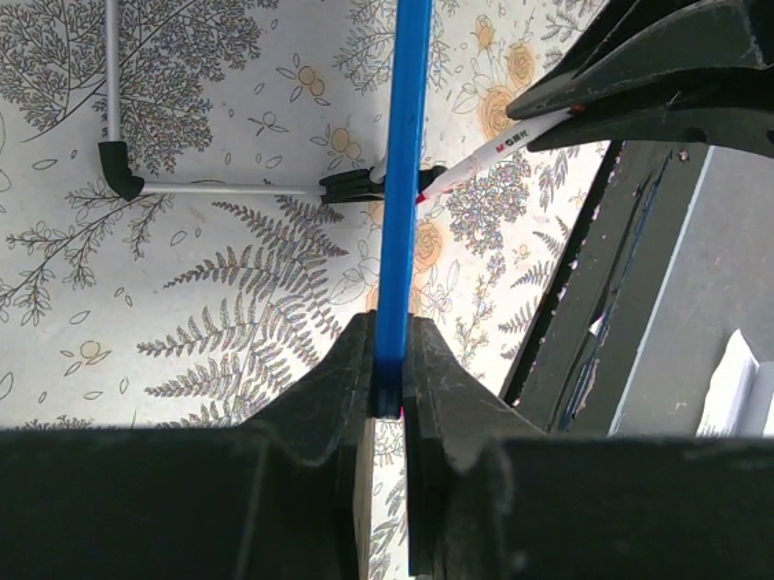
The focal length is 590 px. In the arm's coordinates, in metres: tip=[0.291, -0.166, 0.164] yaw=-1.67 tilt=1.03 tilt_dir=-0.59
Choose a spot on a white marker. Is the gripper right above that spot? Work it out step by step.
White marker: pixel (525, 129)
Where the gripper would land: (193, 294)
Offset right in the image ≈ 0.108 m
Offset up in the image ≈ 0.072 m
Image right, in the arm's axes = (cos(yaw), sin(yaw)) = (cos(-1.67), sin(-1.67)) = (-0.099, -0.995)
Image up, in the arm's axes = (-sin(yaw), cos(yaw)) = (0.995, -0.099)
Move = offset right * image right + offset up * image up = 0.108 * (-0.099, -0.995) + 0.072 * (0.995, -0.099) = (0.061, -0.115) m
New position = tip + move = (0.291, -0.166) + (0.061, -0.115) = (0.352, -0.281) m
Distance to move = sqrt(0.061^2 + (-0.115)^2) = 0.130 m
Lined up (within 0.02 m)? 0.130 >= 0.02, so no
